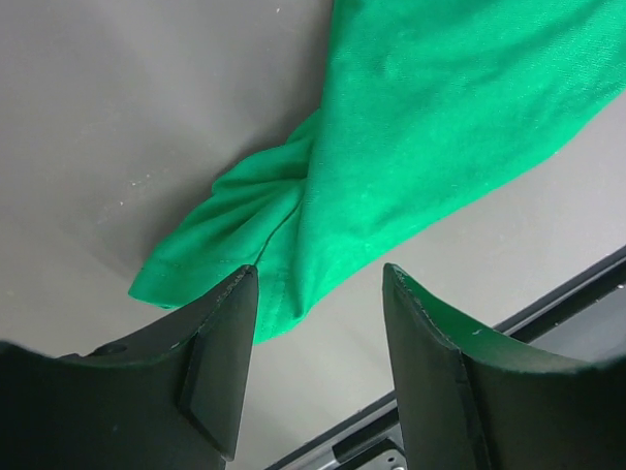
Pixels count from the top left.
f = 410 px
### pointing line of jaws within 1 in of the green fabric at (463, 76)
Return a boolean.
false

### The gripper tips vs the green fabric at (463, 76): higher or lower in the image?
lower

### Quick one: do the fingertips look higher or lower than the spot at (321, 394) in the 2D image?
higher

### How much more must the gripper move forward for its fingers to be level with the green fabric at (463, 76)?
roughly 85 mm

